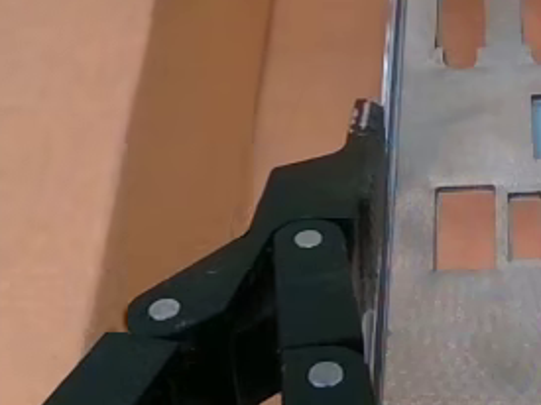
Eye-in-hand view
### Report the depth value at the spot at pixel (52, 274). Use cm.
Approx. 17.3 cm.

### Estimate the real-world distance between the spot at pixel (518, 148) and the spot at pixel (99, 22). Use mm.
Approx. 92 mm.

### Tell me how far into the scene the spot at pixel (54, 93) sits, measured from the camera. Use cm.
Approx. 18.6 cm.

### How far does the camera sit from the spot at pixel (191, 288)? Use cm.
Approx. 11.9 cm.

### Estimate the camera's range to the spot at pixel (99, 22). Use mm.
Approx. 188 mm.

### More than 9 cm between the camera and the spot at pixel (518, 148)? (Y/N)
Y.

